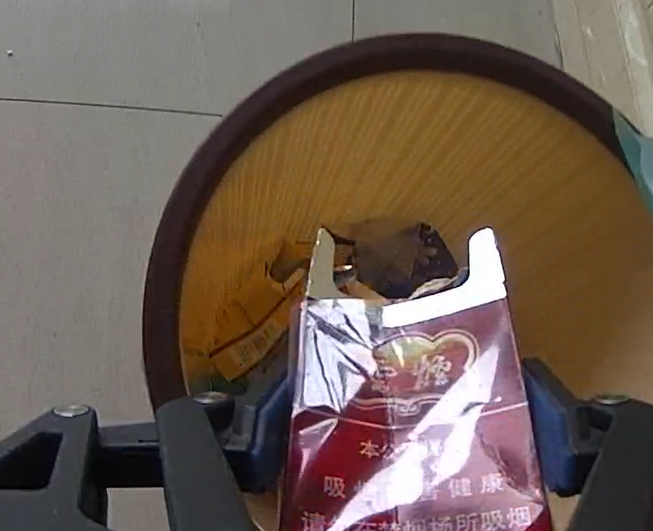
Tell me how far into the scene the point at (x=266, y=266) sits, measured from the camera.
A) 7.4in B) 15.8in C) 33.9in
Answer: B)
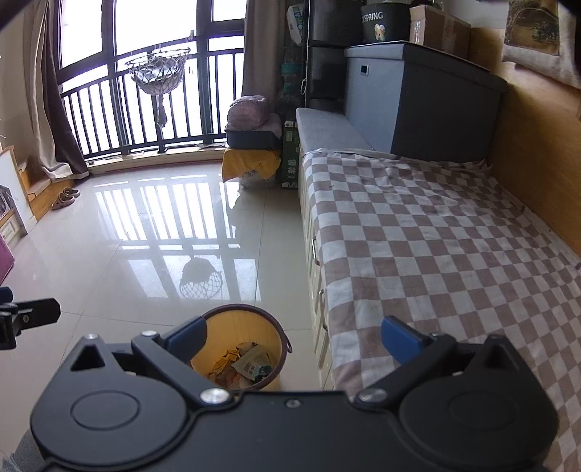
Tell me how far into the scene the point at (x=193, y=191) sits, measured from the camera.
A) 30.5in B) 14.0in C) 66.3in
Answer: C)
